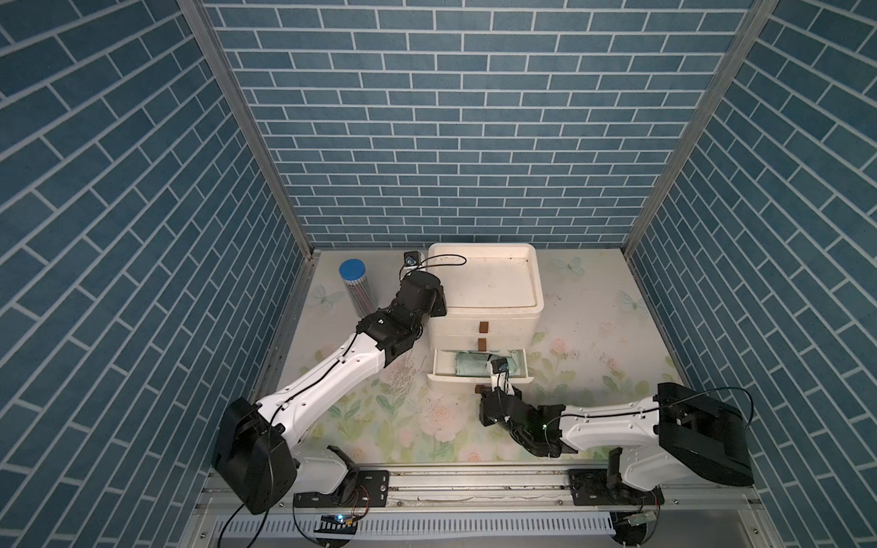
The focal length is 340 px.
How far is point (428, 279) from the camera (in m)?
0.608
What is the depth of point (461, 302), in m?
0.790
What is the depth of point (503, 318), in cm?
77.2
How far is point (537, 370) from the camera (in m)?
0.941
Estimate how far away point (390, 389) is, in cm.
90.3
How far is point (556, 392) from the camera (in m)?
0.906
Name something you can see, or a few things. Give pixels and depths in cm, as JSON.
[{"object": "white bottom drawer", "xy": [445, 365], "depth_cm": 94.2}, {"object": "blue-lid clear straw canister", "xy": [353, 270], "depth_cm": 90.3}, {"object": "white plastic drawer cabinet", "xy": [493, 291], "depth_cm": 81.4}]
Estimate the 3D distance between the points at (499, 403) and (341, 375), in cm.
29.1
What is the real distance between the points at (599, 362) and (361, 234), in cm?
89.7
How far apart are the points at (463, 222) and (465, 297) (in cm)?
46.0
